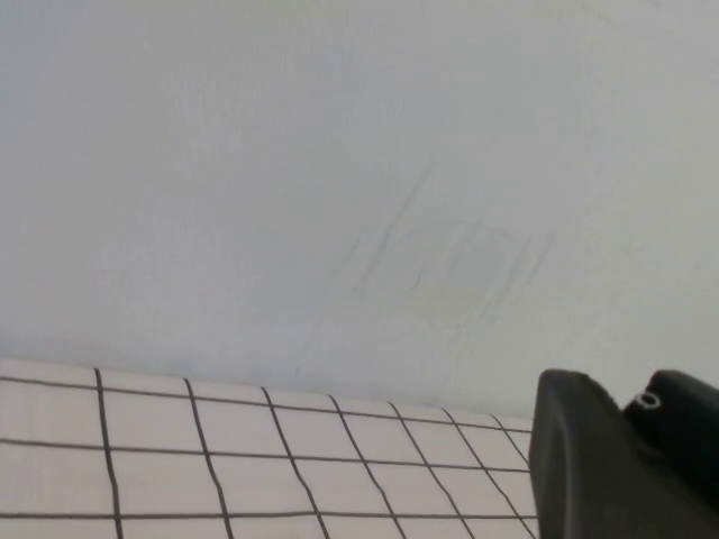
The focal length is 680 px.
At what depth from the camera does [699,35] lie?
1.262ft

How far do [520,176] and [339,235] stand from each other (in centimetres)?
11.0

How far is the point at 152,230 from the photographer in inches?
12.93

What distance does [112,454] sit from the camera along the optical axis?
295 millimetres

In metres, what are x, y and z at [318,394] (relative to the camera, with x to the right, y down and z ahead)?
(-0.026, 0.072, 0.413)

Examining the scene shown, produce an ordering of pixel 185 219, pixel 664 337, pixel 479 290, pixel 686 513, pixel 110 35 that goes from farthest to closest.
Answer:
pixel 664 337 → pixel 479 290 → pixel 185 219 → pixel 110 35 → pixel 686 513

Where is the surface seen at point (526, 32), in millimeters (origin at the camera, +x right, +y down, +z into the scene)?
(81, -121, 341)

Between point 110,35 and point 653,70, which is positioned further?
point 653,70

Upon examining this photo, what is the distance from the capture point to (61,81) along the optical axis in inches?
10.91

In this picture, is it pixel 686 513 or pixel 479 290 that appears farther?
pixel 479 290

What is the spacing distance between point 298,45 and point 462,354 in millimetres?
231

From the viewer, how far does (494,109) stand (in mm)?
359

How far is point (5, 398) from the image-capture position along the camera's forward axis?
0.297 metres

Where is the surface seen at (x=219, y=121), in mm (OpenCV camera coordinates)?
(-64, -70, 309)

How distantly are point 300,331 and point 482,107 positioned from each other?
0.521 ft

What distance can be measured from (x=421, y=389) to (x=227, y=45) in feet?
0.825

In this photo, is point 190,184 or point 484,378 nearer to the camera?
point 190,184

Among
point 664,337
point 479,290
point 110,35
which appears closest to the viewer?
point 110,35

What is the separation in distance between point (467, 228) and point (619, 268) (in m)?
0.132

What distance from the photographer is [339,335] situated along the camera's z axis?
1.318 feet

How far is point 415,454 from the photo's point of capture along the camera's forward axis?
0.397 meters

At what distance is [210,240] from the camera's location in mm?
342
